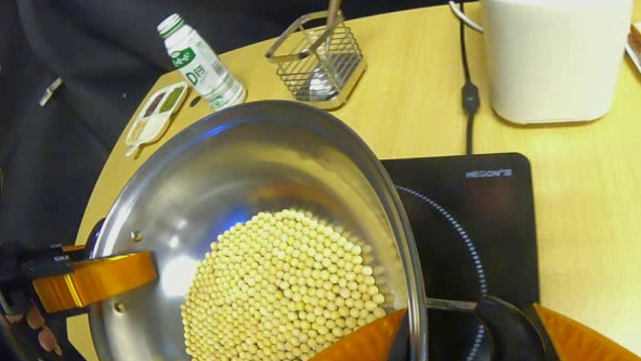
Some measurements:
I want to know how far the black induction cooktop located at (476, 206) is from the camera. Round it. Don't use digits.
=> twenty-three centimetres
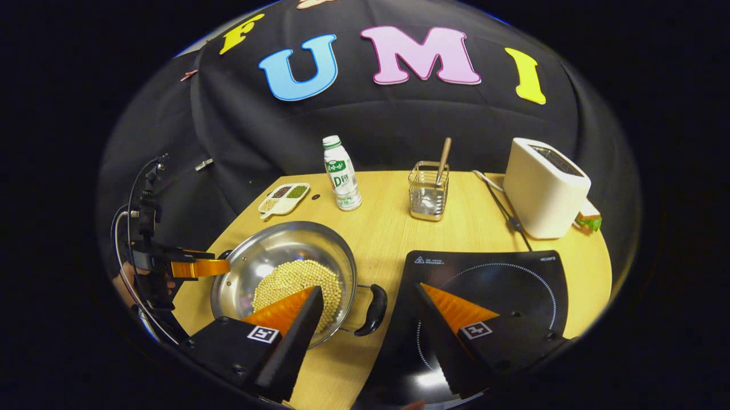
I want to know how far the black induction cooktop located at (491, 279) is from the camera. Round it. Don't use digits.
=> twenty centimetres
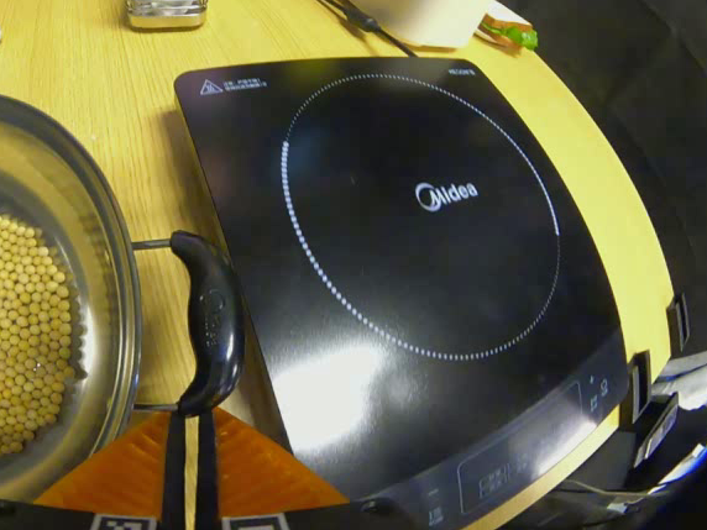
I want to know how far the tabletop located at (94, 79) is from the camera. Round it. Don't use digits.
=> twenty-three centimetres
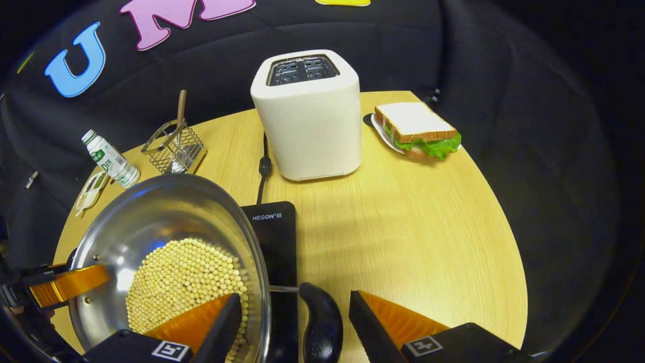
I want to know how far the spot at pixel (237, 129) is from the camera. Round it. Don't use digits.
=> forty-eight centimetres
